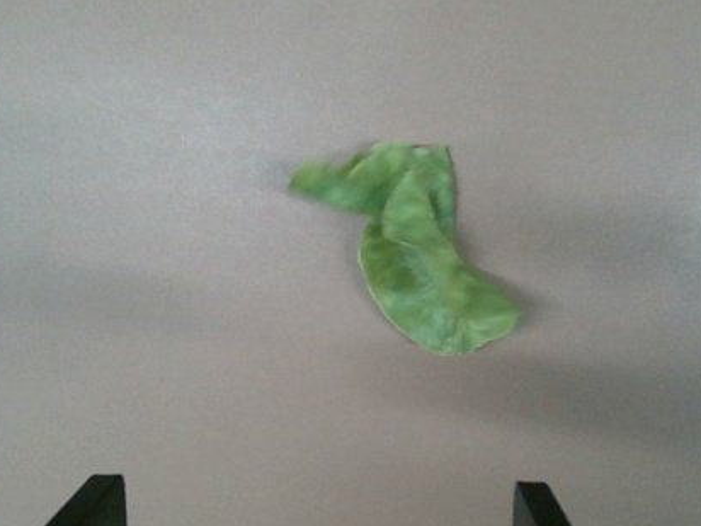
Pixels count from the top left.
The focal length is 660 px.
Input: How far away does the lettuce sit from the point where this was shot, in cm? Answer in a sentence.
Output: The estimated depth of the lettuce from the camera is 34.0 cm.
